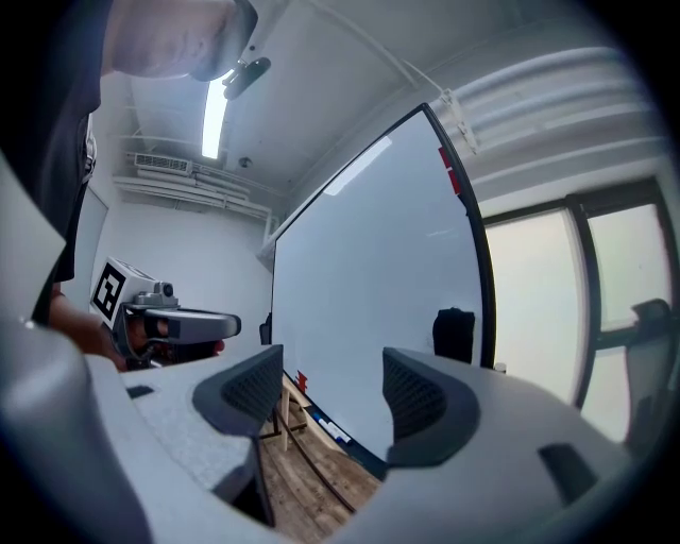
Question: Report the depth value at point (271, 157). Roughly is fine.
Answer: Roughly 220 cm.

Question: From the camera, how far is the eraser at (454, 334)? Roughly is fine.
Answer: Roughly 21 cm.

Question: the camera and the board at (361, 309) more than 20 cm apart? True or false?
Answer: True.

